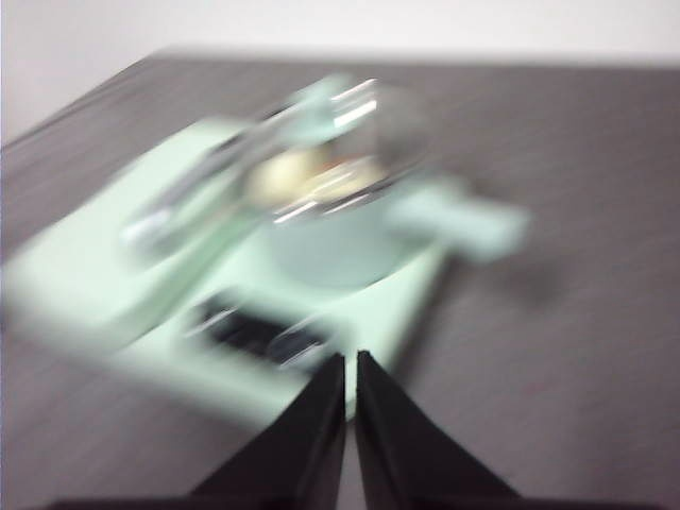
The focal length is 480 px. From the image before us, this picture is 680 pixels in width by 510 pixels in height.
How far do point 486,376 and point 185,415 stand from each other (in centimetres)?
24.1

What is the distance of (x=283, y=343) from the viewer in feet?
1.162

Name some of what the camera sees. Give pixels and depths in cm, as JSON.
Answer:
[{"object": "small steamer", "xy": [328, 240], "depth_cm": 34.5}]

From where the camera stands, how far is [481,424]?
0.345m

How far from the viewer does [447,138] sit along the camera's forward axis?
61.8cm

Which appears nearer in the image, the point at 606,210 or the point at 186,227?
the point at 186,227

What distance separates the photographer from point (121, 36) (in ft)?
3.446

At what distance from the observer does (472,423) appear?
0.347 metres

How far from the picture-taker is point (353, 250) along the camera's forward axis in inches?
13.94

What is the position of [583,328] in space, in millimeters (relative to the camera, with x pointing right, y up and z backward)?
(189, -61, -387)

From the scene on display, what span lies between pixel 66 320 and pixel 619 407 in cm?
43.9

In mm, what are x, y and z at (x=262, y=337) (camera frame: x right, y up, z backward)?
(-65, -63, -362)

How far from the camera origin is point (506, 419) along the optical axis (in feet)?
1.132

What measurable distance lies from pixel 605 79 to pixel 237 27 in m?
0.645

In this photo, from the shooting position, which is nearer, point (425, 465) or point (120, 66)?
point (425, 465)

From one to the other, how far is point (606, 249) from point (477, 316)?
5.56 inches

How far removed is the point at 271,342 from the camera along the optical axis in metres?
0.356

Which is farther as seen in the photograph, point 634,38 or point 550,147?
point 634,38
